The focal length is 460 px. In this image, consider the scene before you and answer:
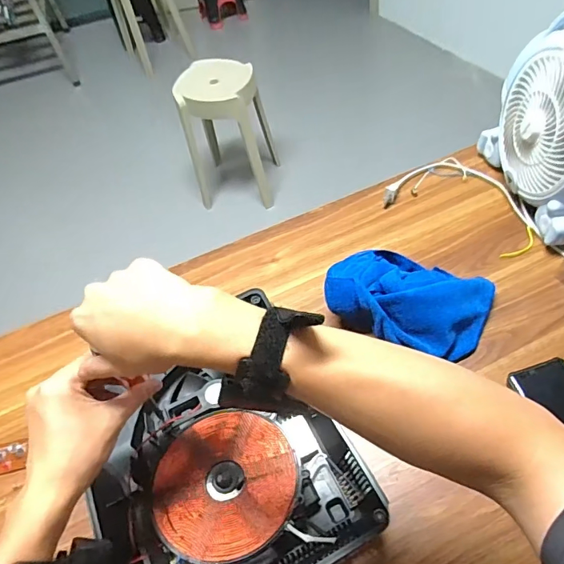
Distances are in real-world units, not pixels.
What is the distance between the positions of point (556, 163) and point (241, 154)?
161.0 cm

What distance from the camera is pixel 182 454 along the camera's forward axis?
496 mm

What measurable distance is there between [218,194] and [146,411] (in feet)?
5.066

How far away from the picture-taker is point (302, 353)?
29.4 cm

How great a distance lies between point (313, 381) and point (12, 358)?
0.566 m

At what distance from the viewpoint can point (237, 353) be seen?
11.67 inches

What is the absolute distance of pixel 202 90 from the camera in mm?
1649

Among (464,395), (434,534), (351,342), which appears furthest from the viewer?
(434,534)

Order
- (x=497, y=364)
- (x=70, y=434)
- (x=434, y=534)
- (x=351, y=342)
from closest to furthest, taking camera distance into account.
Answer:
(x=351, y=342) → (x=70, y=434) → (x=434, y=534) → (x=497, y=364)

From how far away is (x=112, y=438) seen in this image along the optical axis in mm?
394

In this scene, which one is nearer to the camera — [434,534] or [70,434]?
[70,434]

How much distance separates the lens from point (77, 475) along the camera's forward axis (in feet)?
1.203

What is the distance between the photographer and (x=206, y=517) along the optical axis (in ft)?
1.473

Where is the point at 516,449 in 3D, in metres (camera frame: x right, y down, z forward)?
(0.141, 0.101, 0.252)

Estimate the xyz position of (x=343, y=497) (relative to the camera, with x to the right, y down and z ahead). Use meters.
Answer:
(0.067, 0.232, 0.463)

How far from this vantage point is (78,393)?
1.301ft

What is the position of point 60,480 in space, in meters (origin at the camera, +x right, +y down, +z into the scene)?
(-0.170, 0.156, 0.360)

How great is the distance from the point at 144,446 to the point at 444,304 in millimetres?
396

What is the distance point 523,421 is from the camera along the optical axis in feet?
0.858

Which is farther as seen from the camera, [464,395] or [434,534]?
[434,534]

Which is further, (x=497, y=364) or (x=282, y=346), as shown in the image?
(x=497, y=364)

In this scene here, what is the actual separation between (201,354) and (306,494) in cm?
24.2

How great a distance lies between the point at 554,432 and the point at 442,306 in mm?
311
